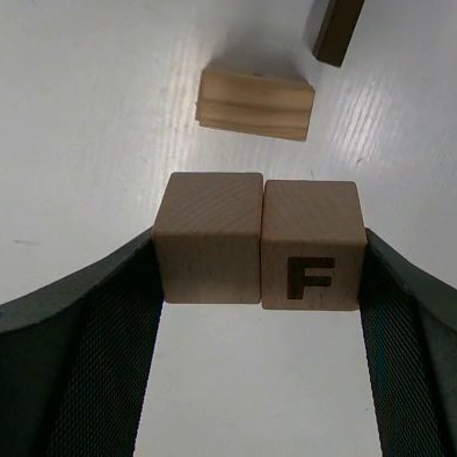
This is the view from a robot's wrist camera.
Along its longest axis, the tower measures 2.4 inches.
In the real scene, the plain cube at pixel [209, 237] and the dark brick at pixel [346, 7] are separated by 6.6 inches, point to point.
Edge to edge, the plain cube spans 1.2 inches.
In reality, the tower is 1.3 inches wide.
